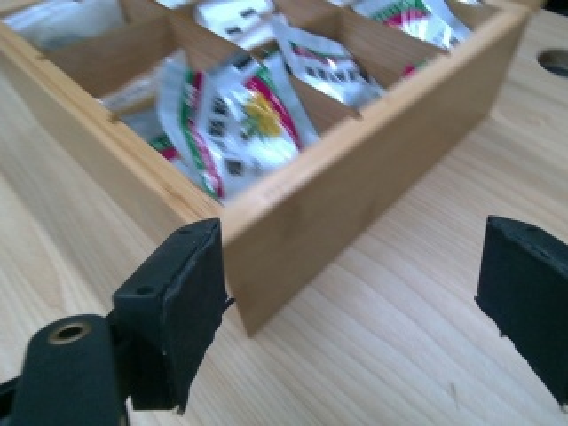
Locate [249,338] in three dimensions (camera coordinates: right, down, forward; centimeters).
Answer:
(-1.5, 5.7, 17.6)

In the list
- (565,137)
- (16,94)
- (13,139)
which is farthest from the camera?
(16,94)

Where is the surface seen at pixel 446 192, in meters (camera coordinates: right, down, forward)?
(0.098, -0.012, 0.223)

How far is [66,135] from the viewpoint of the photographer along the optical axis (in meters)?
0.219

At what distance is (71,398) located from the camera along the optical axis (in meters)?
0.050

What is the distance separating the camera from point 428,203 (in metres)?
0.219

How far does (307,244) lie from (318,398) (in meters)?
0.064

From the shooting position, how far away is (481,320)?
0.173 metres

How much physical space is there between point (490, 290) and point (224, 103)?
130 millimetres

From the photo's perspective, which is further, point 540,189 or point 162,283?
point 540,189

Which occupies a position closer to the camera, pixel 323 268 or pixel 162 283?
pixel 162 283

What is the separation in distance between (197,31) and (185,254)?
6.79 inches

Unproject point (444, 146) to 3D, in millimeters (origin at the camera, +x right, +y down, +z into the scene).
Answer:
(99, -41, 230)

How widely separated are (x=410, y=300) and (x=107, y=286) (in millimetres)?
150

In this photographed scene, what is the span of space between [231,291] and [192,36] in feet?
0.490

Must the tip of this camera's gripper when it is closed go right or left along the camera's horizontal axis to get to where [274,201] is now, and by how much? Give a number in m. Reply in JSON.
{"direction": "left", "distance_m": 0.022}

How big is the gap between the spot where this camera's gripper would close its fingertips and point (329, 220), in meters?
0.058

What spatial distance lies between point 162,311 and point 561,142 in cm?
28.3

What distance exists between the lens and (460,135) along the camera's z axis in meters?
0.242

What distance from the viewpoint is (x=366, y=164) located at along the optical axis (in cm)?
16.4

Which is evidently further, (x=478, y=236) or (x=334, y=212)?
(x=478, y=236)

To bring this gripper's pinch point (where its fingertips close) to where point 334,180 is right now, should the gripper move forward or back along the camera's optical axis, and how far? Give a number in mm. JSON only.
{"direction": "forward", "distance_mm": 40}

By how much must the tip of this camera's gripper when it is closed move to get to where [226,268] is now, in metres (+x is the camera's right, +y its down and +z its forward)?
(-0.038, 0.010, 0.019)

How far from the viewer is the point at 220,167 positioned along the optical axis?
150 millimetres

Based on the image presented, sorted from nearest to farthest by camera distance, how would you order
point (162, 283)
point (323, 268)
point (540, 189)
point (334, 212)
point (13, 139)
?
point (162, 283)
point (334, 212)
point (323, 268)
point (540, 189)
point (13, 139)

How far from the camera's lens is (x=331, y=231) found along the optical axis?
0.176m

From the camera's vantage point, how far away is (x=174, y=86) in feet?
0.521
